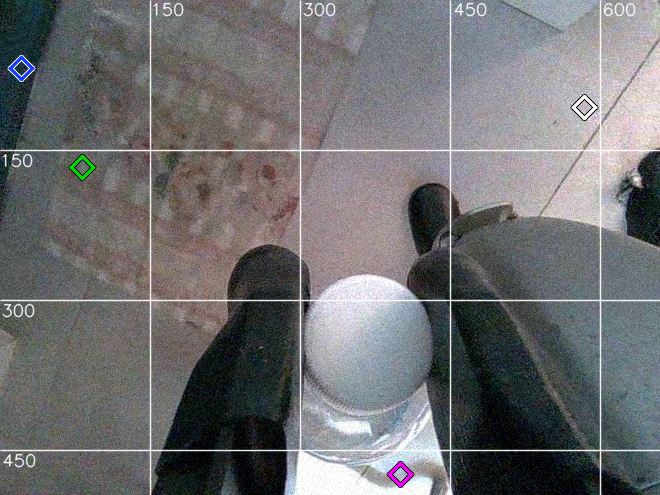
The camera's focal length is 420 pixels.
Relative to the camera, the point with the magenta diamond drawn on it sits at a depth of 26.5 inches.
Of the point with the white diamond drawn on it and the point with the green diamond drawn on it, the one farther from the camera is the point with the green diamond drawn on it.
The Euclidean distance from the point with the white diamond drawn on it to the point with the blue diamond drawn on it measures 31.3 inches.
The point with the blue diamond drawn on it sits 24.4 inches from the camera.
